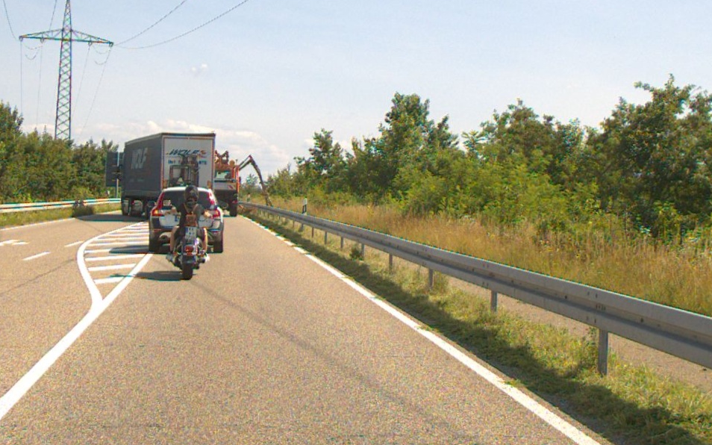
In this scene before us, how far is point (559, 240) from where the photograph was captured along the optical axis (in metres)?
25.5

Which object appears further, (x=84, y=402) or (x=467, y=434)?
(x=84, y=402)

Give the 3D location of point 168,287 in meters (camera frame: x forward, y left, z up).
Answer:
(18.63, 2.91, -0.97)

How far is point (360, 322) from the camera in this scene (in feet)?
46.6

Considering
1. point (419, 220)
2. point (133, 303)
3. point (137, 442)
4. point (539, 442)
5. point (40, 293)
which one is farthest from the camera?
point (419, 220)

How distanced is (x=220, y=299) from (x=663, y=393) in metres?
8.90

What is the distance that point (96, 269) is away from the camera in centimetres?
2248

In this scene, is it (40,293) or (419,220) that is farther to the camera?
(419,220)

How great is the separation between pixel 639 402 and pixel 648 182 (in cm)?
3452

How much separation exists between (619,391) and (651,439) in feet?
4.46

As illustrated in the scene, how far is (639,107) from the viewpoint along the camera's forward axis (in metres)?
41.6

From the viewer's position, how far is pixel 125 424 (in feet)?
25.7

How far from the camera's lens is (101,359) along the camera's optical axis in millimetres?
10627

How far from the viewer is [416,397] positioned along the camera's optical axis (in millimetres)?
9059

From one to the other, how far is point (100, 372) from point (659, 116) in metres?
33.5

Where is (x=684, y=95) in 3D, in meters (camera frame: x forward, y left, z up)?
(44.12, -11.77, 4.35)

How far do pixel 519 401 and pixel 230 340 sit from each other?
4.01 m

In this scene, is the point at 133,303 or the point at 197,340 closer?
the point at 197,340

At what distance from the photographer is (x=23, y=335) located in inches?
482

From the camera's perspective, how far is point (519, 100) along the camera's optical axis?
197 ft

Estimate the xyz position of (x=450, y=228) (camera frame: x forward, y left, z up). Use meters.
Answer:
(32.43, -2.49, -0.14)

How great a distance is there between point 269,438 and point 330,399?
4.60 ft

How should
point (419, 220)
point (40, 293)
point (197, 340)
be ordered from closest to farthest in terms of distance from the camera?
point (197, 340), point (40, 293), point (419, 220)
